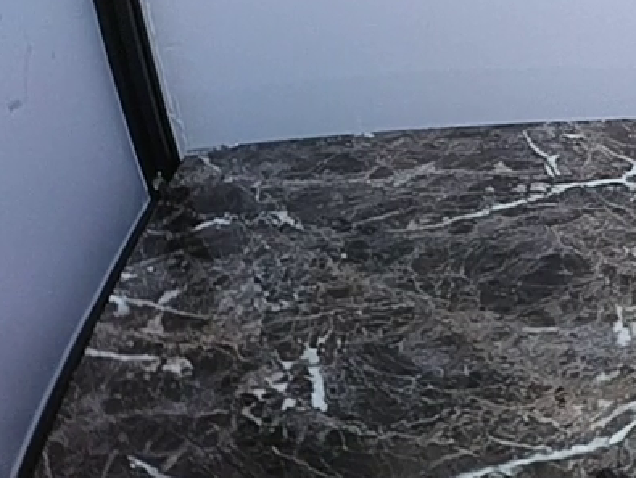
Q1. Range to pixel (594,258) in cm?
A1. 28.4 cm.

Q2. Need the closer of pixel (440,475) and pixel (243,390) to the camera.
A2. Pixel (440,475).

Q3. Which is farther from the spot the photo was taken from, pixel (421,432) or pixel (47,90)?
A3. Pixel (47,90).

Q4. Distance of pixel (47,90) relative to pixel (594,258) in cm?
A4. 37.0 cm.

Q5. Camera distance of pixel (82,375) in cm?
A5. 27.1 cm.

Q6. How much distance separates the camera from pixel (565,237) in cm?
A6. 30.2 cm.

Q7. Q: distance between pixel (82,375) and pixel (421,432) in cm?
A7. 17.6 cm.

